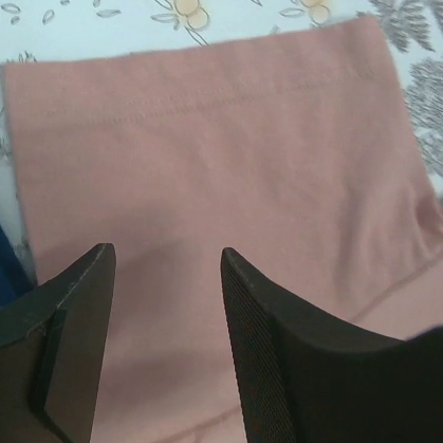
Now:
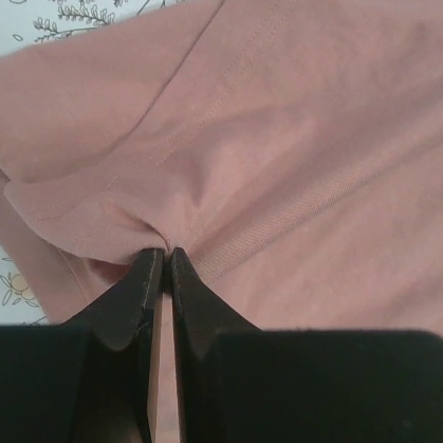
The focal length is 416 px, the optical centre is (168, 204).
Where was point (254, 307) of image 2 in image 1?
out of view
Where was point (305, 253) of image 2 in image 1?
out of view
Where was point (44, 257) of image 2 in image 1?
out of view
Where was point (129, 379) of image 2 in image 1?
on the gripper
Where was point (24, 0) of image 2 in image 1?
out of view
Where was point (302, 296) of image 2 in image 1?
out of view
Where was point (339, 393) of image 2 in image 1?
on the gripper
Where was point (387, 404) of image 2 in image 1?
on the gripper
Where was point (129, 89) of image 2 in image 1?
out of view
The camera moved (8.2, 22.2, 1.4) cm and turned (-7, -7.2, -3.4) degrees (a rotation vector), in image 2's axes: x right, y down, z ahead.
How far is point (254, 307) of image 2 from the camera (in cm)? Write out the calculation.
Same point in image 1: out of view, so can't triangulate
Depth by eye: about 22.3 cm
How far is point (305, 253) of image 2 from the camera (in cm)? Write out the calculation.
Same point in image 1: out of view, so can't triangulate
Depth by eye: about 22.1 cm
